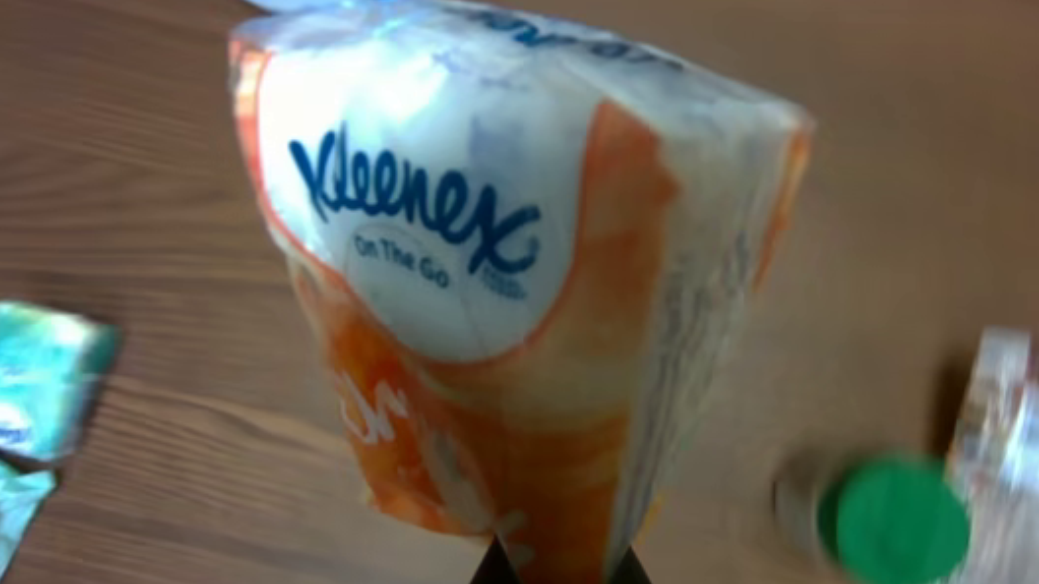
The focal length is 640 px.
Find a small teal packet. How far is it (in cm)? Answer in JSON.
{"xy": [46, 350], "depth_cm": 32.8}
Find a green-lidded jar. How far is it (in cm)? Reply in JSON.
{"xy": [868, 508], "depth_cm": 29.1}
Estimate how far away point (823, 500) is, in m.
0.306
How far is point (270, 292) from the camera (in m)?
0.364
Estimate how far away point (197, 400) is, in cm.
35.8
